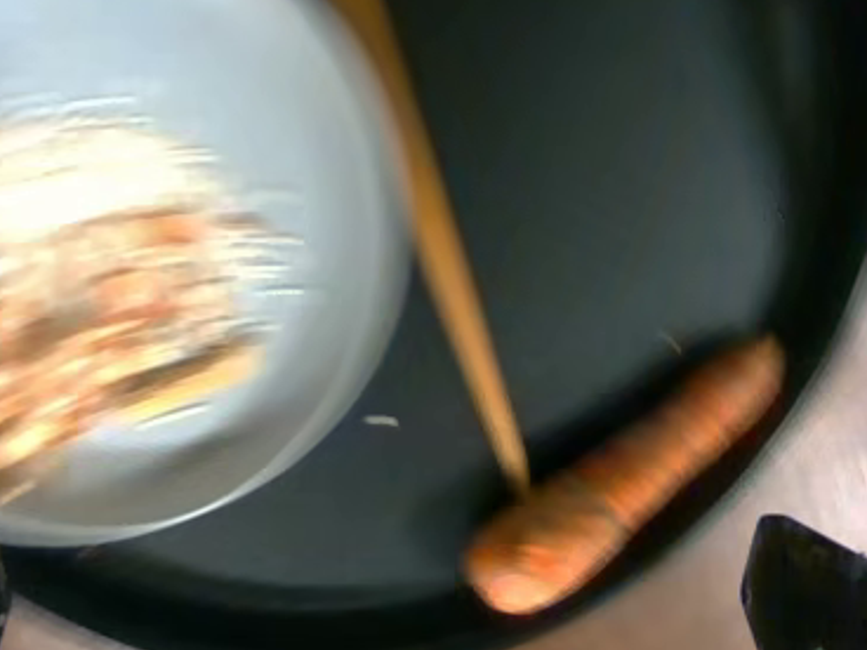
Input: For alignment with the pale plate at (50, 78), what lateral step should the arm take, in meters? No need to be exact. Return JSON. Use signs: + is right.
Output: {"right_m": -0.10}
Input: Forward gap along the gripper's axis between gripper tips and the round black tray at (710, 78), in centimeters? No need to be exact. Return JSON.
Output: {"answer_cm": 19}
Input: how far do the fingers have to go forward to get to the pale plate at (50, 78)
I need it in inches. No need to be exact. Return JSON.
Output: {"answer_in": 6}
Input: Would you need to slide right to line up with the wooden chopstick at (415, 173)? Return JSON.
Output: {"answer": true}
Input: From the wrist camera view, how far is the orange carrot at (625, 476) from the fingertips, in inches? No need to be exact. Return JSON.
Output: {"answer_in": 7}
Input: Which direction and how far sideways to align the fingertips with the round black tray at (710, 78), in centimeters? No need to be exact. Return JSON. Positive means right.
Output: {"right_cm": 11}
